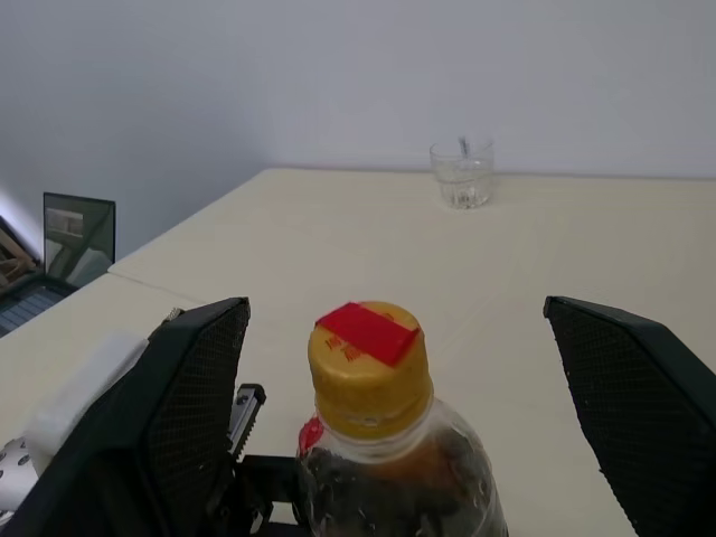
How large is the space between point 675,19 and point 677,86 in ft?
0.227

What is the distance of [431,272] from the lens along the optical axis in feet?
1.605

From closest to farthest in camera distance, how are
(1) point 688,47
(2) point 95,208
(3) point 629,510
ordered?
(3) point 629,510 → (1) point 688,47 → (2) point 95,208

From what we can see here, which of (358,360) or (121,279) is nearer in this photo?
(358,360)

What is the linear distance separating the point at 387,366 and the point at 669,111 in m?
0.579

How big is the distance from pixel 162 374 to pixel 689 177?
649 millimetres

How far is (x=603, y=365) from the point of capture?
0.081 m

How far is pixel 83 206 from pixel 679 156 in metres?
1.034

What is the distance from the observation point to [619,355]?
76 millimetres

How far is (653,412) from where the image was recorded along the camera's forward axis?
0.223 ft

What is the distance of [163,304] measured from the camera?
22.49 inches

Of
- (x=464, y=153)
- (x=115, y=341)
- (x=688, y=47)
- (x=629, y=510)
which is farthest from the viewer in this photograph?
(x=464, y=153)

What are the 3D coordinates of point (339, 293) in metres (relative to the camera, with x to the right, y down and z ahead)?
(-0.014, 0.028, 0.496)

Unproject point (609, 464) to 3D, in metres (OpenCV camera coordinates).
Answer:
(0.047, 0.036, 0.080)

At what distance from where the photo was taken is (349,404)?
0.094m

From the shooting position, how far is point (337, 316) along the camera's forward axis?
0.105m

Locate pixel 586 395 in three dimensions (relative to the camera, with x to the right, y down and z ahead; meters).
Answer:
(0.047, 0.025, 0.087)

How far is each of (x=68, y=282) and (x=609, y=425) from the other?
3.674ft

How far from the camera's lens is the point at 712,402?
61mm

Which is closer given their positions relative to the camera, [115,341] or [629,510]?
[629,510]

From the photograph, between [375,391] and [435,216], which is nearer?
[375,391]

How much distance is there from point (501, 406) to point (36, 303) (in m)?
1.042

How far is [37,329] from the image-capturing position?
60.2 cm
